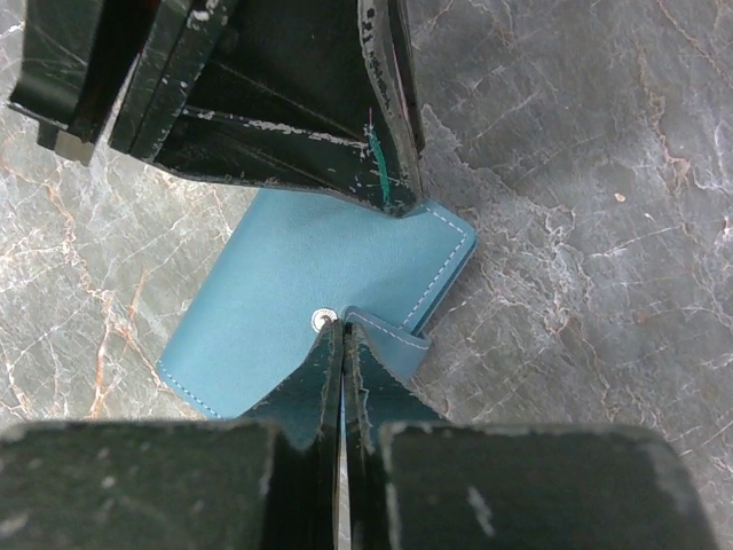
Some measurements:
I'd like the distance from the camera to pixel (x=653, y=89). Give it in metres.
0.176 metres

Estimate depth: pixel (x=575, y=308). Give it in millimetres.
185 millimetres

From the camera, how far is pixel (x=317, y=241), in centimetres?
16.3 centimetres

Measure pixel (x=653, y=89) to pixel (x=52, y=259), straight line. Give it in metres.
0.243 metres

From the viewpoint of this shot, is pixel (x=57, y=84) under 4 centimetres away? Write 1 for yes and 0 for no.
0

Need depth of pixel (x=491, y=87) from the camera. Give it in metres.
0.181 metres

